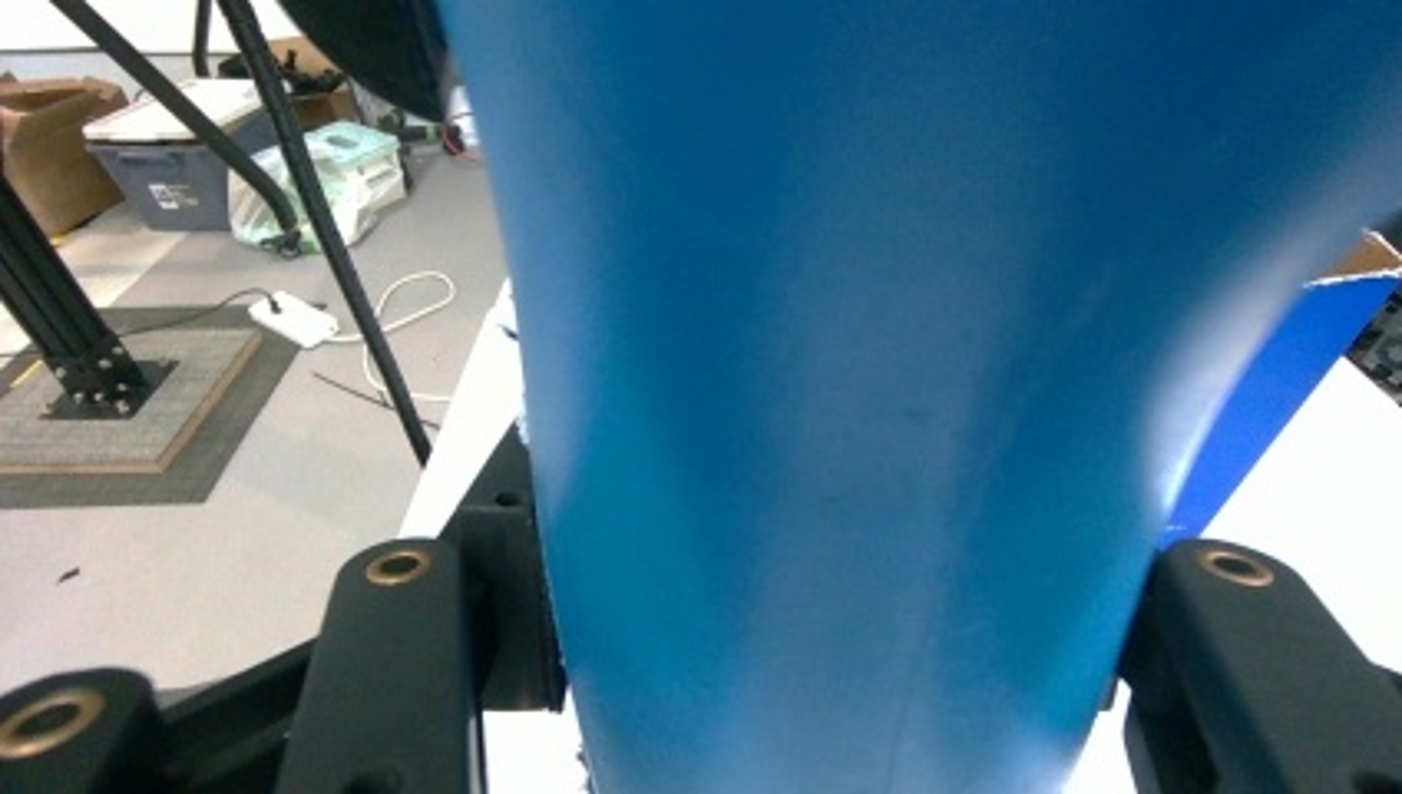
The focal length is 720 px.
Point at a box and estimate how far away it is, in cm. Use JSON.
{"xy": [64, 190], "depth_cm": 205.6}
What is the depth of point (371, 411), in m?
1.491
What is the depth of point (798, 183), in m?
0.041
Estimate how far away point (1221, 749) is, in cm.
5.8
